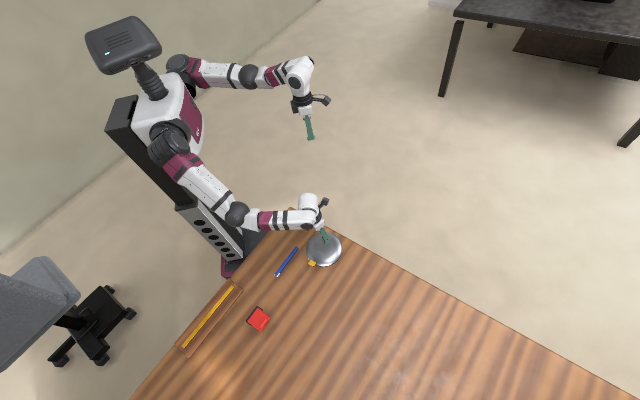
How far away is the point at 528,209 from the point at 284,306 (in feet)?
6.128

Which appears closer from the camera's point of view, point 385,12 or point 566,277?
point 566,277

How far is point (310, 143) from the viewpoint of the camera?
8.845 feet

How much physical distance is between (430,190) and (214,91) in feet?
8.588

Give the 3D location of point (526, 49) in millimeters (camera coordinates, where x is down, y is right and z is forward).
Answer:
(-1546, 2121, 3019)

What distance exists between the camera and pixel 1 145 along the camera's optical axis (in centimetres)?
218.1

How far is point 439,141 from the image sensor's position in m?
2.503

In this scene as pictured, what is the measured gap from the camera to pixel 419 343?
1006 mm

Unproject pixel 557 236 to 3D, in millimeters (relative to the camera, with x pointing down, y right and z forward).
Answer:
(238, 1550, 1919)

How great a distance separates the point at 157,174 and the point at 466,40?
3.518 m

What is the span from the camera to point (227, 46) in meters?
3.373

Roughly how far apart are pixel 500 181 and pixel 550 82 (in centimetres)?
133.2

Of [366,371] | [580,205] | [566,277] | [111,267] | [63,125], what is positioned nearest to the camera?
[366,371]

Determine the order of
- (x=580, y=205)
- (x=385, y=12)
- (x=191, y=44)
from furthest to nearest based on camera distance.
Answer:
(x=385, y=12) → (x=191, y=44) → (x=580, y=205)

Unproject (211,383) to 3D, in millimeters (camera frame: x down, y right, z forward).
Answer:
(638, -377, 1022)

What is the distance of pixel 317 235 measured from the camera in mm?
1271

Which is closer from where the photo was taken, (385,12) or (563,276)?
(563,276)

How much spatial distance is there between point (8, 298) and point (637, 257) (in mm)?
3294

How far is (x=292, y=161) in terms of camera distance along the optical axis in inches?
102.41

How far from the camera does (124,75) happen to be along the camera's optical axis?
2646 millimetres

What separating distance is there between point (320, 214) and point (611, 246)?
6.541 ft

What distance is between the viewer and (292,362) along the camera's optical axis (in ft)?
3.363

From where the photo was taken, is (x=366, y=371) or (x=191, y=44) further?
(x=191, y=44)
